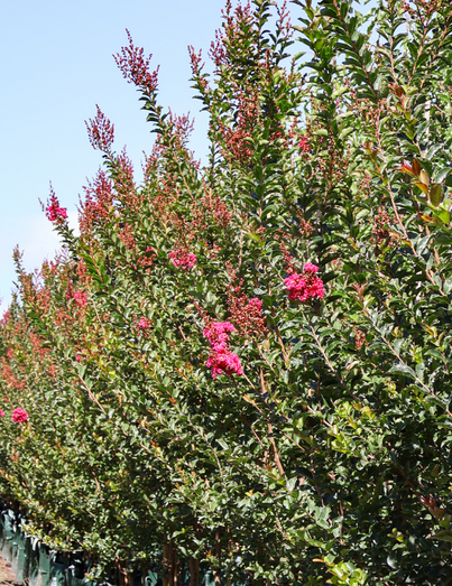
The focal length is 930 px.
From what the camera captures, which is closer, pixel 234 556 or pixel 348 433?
pixel 348 433

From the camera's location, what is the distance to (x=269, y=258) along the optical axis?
15.7 feet

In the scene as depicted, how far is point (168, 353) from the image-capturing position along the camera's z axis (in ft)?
21.3

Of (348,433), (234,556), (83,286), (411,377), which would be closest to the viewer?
(411,377)

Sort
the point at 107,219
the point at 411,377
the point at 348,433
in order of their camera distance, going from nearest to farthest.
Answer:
1. the point at 411,377
2. the point at 348,433
3. the point at 107,219

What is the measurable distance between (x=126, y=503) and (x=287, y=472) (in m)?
3.66

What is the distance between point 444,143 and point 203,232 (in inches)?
109

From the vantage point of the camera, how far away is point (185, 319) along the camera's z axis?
6534 mm

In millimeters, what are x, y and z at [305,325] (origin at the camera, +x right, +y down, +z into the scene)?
(353, 144, 4134)

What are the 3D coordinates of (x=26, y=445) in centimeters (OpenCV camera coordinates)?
(-283, 217, 1331)

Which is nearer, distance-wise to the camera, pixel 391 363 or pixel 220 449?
pixel 391 363

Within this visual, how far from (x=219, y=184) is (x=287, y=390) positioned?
2719 millimetres

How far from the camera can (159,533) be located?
761 centimetres

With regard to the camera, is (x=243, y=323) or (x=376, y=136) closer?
(x=376, y=136)

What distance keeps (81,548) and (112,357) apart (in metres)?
3.66

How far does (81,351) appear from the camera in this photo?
8.75 metres

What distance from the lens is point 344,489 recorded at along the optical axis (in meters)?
4.17

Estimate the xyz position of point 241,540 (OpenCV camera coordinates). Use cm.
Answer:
(9, 150, 558)

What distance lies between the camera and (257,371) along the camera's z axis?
196 inches

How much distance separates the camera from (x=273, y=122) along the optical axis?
4.77 meters

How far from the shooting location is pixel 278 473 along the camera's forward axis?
4716 millimetres

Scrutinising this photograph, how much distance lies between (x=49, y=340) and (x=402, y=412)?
21.3ft

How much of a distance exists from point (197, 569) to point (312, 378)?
435 cm
